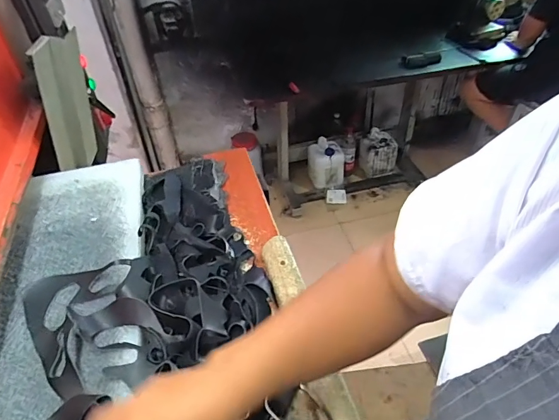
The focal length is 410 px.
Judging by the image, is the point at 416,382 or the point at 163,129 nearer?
the point at 416,382

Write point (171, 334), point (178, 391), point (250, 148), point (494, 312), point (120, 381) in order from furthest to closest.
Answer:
point (250, 148) → point (171, 334) → point (120, 381) → point (178, 391) → point (494, 312)

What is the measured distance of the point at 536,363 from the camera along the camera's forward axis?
204 millimetres

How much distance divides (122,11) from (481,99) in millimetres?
1544

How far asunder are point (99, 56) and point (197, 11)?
18.58 inches

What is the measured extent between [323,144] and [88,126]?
1513 millimetres

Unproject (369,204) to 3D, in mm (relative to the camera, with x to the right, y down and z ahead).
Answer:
(500, -28, 2244)

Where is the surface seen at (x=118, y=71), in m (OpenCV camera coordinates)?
(-0.713, -0.617, 1.828)

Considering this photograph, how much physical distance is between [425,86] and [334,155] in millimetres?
847

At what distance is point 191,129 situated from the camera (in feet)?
7.36

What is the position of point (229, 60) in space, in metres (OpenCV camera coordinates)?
(-0.252, -0.749, 2.057)

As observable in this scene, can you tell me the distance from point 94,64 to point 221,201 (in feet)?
4.49

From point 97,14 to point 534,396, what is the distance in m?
1.86

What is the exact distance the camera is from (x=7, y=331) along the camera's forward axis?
0.54 metres

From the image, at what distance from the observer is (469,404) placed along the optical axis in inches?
9.26

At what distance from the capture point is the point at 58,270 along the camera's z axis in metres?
0.62

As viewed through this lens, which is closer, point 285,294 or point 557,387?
point 557,387

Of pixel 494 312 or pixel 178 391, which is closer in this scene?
pixel 494 312

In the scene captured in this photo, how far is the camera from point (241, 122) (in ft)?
7.75

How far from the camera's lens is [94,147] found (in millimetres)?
977

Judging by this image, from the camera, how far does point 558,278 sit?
215 millimetres

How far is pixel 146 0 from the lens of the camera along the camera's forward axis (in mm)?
1720

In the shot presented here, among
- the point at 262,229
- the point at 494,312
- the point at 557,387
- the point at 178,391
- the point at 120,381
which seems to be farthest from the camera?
the point at 262,229
